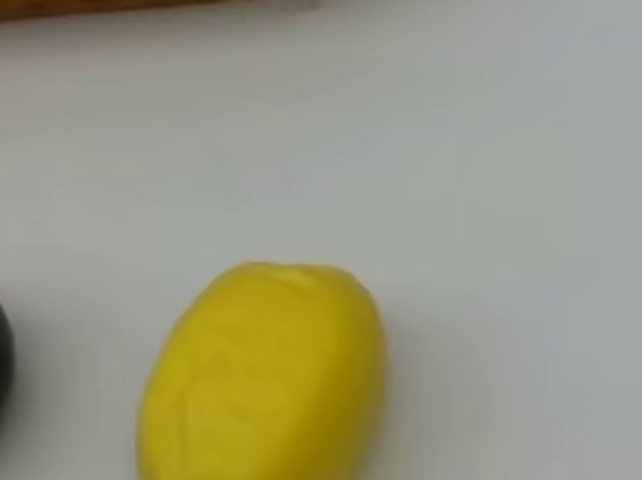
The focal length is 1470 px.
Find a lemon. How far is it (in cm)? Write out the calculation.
Location: (258, 412)
Edges: (155, 371), (369, 442)
Apparent size = sqrt((369 - 155)^2 + (442 - 371)^2) = 225 px
Real size ≈ 6.0 cm
Depth = focal length * real size / apparent size = 1470 * 6.0 / 225 = 39.2 cm
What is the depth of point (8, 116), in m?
0.510
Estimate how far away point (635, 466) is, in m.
0.418
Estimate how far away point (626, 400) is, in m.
0.433
